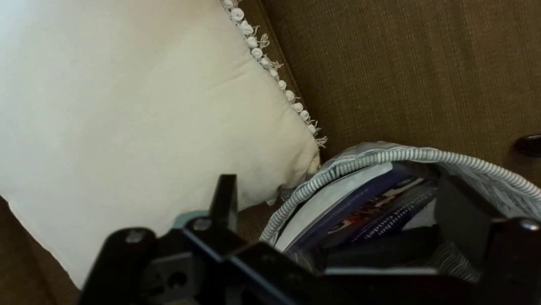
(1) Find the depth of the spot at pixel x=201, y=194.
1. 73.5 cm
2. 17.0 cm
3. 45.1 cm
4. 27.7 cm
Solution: 3
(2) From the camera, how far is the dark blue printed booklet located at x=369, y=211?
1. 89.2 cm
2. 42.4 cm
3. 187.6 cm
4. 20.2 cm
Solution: 2
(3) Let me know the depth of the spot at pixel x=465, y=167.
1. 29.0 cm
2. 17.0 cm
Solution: 1
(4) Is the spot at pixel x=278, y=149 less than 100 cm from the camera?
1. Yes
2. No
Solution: 1
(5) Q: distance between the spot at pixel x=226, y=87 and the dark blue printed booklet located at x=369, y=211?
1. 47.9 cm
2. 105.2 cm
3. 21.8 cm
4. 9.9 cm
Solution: 3
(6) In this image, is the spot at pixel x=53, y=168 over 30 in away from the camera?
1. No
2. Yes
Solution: 1
